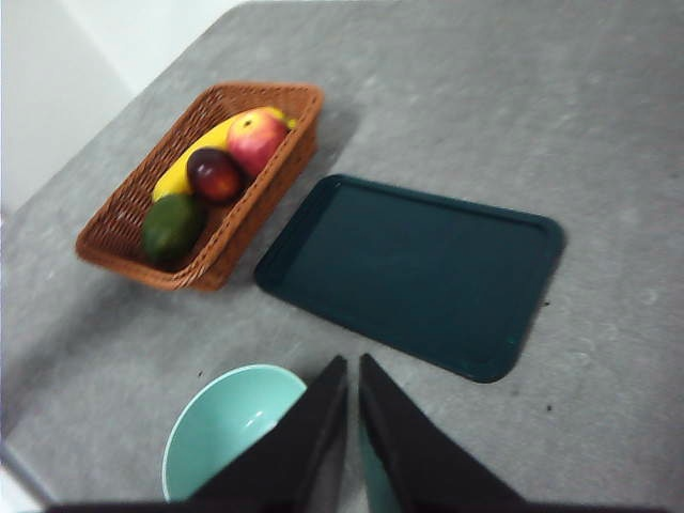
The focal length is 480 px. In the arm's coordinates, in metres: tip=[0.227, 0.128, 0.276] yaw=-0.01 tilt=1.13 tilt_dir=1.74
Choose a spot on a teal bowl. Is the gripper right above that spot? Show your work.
Teal bowl: pixel (220, 426)
Where the gripper would land: below the picture
Offset right in the picture ≈ -0.188 m
Offset up in the picture ≈ 0.091 m
Picture right, in the arm's axes = (cos(yaw), sin(yaw)) = (cos(-0.01), sin(-0.01)) = (1.000, -0.010)
Picture up, in the arm's axes = (-sin(yaw), cos(yaw)) = (0.010, 1.000)
Move = offset right × picture right + offset up × picture up = -0.188 × (1.000, -0.010) + 0.091 × (0.010, 1.000) = (-0.187, 0.093) m
New position = tip + move = (0.227, 0.128) + (-0.187, 0.093) = (0.040, 0.221) m
Length of the move = √((-0.187)² + 0.093²) = 0.209 m
Lined up (within 0.02 m)? 0.209 ≥ 0.02, so no
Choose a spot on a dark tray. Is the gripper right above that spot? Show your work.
Dark tray: pixel (417, 274)
Where the gripper would land: below the picture
Offset right in the picture ≈ -0.021 m
Offset up in the picture ≈ 0.218 m
Picture right, in the arm's axes = (cos(yaw), sin(yaw)) = (cos(-0.01), sin(-0.01)) = (1.000, -0.010)
Picture up, in the arm's axes = (-sin(yaw), cos(yaw)) = (0.010, 1.000)
Move = offset right × picture right + offset up × picture up = -0.021 × (1.000, -0.010) + 0.218 × (0.010, 1.000) = (-0.019, 0.218) m
New position = tip + move = (0.227, 0.128) + (-0.019, 0.218) = (0.208, 0.346) m
Length of the move = √((-0.019)² + 0.218²) = 0.219 m
Lined up (within 0.02 m)? 0.219 ≥ 0.02, so no
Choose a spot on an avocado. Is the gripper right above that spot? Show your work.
Avocado: pixel (170, 228)
Where the gripper would land: below the picture
Offset right in the picture ≈ -0.264 m
Offset up in the picture ≈ 0.295 m
Picture right, in the arm's axes = (cos(yaw), sin(yaw)) = (cos(-0.01), sin(-0.01)) = (1.000, -0.010)
Picture up, in the arm's axes = (-sin(yaw), cos(yaw)) = (0.010, 1.000)
Move = offset right × picture right + offset up × picture up = -0.264 × (1.000, -0.010) + 0.295 × (0.010, 1.000) = (-0.261, 0.298) m
New position = tip + move = (0.227, 0.128) + (-0.261, 0.298) = (-0.034, 0.426) m
Length of the move = √((-0.261)² + 0.298²) = 0.396 m
Lined up (within 0.02 m)? 0.396 ≥ 0.02, so no
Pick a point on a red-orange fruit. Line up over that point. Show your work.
Red-orange fruit: pixel (257, 138)
Where the gripper would land: below the picture
Offset right in the picture ≈ -0.166 m
Offset up in the picture ≈ 0.381 m
Picture right, in the arm's axes = (cos(yaw), sin(yaw)) = (cos(-0.01), sin(-0.01)) = (1.000, -0.010)
Picture up, in the arm's axes = (-sin(yaw), cos(yaw)) = (0.010, 1.000)
Move = offset right × picture right + offset up × picture up = -0.166 × (1.000, -0.010) + 0.381 × (0.010, 1.000) = (-0.162, 0.383) m
New position = tip + move = (0.227, 0.128) + (-0.162, 0.383) = (0.065, 0.511) m
Length of the move = √((-0.162)² + 0.383²) = 0.416 m
Lined up before moving (within 0.02 m)? 0.416 ≥ 0.02, so no
